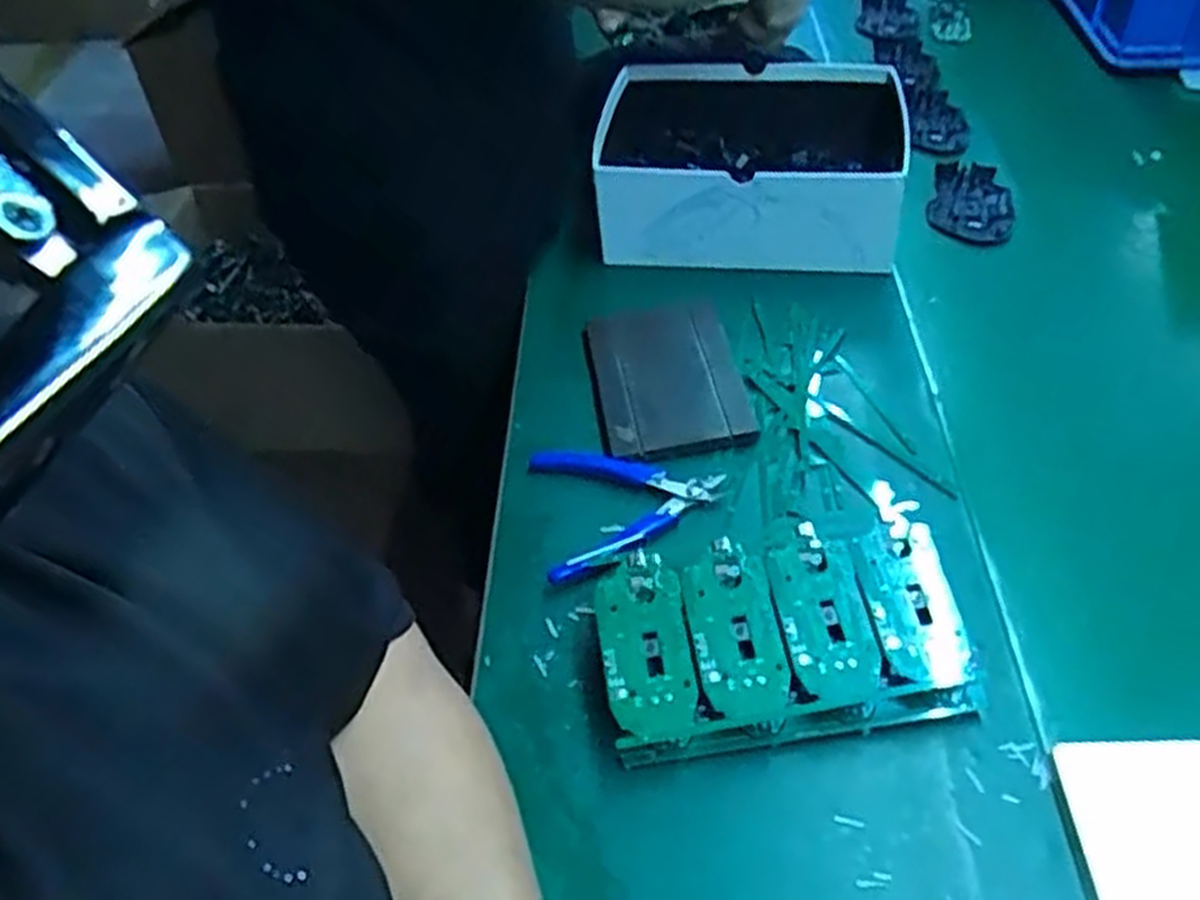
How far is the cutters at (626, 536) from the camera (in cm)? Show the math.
Opposite edges: (548, 581), (724, 475)
Actual size ≈ 12.3 cm
Apparent size = √((724 - 548)² + (581 - 475)²) = 205 px
Focal length ≈ 960 px
Distance from the camera = focal length × actual size / apparent size = 960 × 12.3 / 205 = 57.6 cm
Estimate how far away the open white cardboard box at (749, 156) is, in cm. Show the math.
Opposite edges: (590, 160), (910, 170)
Actual size ≈ 25.2 cm
Apparent size = √((910 - 590)² + (170 - 160)²) = 320 px
Distance from the camera = focal length × actual size / apparent size = 960 × 25.2 / 320 = 75.6 cm
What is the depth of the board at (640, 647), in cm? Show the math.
Opposite edges: (635, 552), (669, 741)
Actual size ≈ 9.9 cm
Apparent size = √((669 - 635)² + (741 - 552)²) = 192 px
Distance from the camera = focal length × actual size / apparent size = 960 × 9.9 / 192 = 49.5 cm
